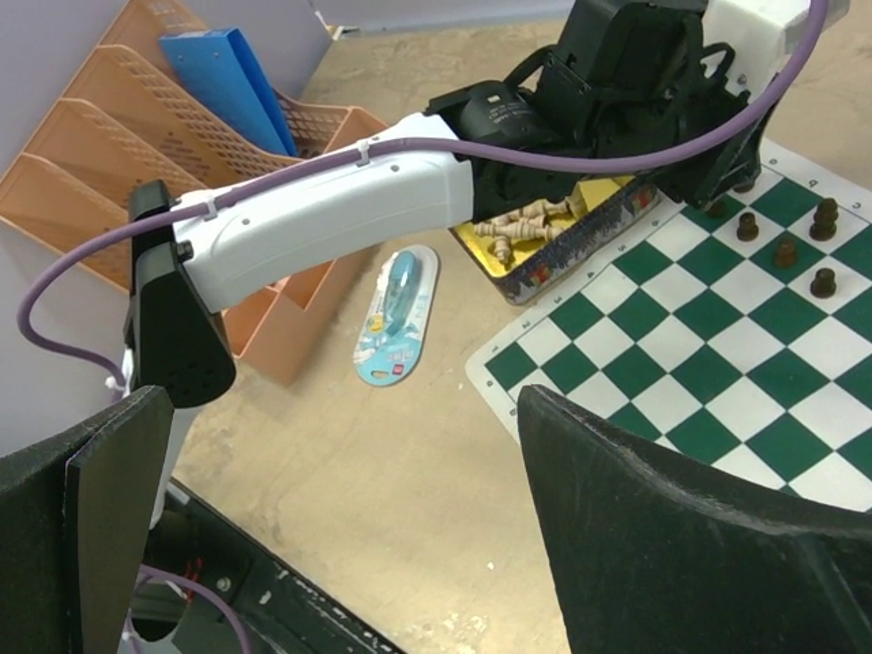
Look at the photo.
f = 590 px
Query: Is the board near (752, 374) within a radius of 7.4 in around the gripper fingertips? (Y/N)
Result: N
